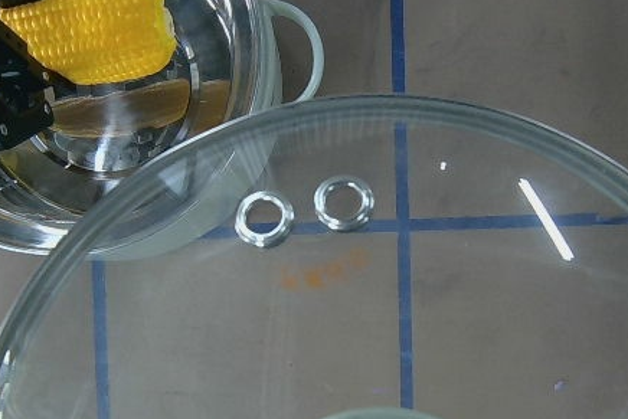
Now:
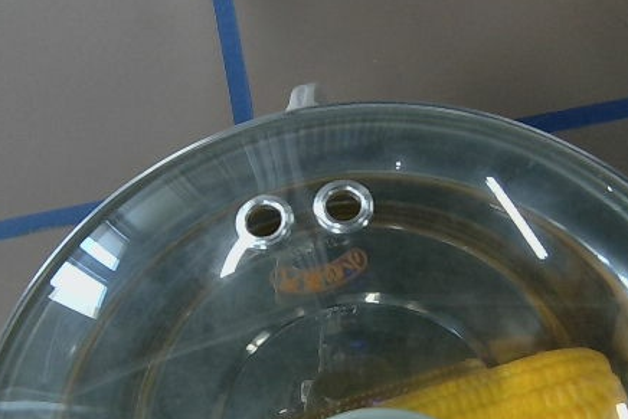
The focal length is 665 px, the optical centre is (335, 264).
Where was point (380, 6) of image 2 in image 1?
out of view
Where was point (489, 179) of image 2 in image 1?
out of view
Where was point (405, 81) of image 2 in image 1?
out of view
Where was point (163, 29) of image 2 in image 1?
out of view
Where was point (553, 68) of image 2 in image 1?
out of view
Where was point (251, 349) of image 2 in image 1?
hidden
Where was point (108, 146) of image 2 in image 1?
out of view
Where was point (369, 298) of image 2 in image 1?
out of view
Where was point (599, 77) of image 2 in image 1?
out of view
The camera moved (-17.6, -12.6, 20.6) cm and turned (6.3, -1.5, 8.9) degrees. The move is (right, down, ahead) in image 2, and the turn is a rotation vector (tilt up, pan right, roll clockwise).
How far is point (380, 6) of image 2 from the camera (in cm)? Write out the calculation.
Same point in image 1: out of view, so can't triangulate
Estimated depth ≈ 33.4 cm
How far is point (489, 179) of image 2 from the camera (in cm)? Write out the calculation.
Same point in image 1: out of view, so can't triangulate
Estimated depth ≈ 22.5 cm
